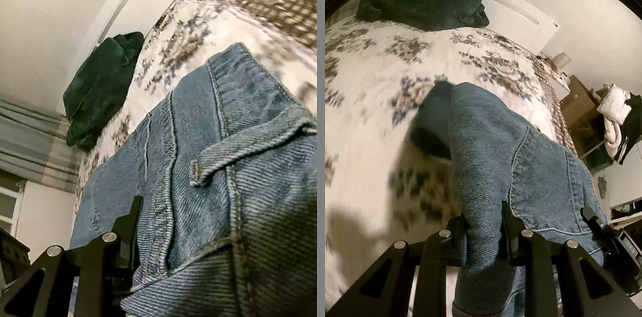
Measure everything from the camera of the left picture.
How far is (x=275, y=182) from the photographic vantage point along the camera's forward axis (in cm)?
6.9

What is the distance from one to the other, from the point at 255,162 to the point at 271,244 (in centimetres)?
4.1

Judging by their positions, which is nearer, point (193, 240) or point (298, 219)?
point (298, 219)

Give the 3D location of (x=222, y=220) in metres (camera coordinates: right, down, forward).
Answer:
(0.027, 0.027, 0.072)

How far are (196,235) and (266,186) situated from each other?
0.126 feet

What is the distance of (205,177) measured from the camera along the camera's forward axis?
0.091 m

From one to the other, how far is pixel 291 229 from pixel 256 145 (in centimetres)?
4.5

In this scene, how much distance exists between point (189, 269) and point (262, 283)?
1.18 inches

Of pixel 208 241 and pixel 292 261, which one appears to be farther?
pixel 208 241

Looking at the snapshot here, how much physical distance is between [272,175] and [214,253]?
1.69 inches

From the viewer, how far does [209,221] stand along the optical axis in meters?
0.077

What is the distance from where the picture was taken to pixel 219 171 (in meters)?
0.089

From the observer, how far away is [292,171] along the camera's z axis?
0.065 metres

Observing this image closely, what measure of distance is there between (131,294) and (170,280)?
0.022 meters

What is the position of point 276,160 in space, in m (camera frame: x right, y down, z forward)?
(0.055, 0.001, 0.073)

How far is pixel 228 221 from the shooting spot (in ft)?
0.230

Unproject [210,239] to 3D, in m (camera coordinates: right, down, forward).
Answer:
(0.022, 0.034, 0.070)

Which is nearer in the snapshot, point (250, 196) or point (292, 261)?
point (292, 261)

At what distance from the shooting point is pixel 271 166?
7.4cm

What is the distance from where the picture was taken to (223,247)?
64mm

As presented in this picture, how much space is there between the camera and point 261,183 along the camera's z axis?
7.3cm
